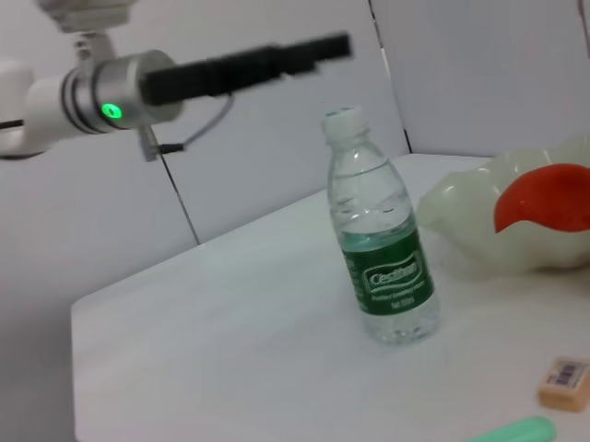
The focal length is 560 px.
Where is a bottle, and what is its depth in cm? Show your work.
Location: (383, 249)
Edges: (343, 110), (407, 343)
Apparent size = √((407 − 343)² + (343 − 110)²) = 242 px
True size ≈ 17.6 cm
Distance = focal length × true size ÷ apparent size = 560 × 17.6 ÷ 242 = 40.7 cm
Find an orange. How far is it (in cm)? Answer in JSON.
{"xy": [544, 198], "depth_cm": 44.5}
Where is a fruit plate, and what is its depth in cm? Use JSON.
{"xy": [465, 216], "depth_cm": 54.7}
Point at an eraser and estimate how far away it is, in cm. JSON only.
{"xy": [564, 381], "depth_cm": 30.9}
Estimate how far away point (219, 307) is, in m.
0.612
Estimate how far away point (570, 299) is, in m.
0.404
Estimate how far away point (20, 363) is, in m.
0.815
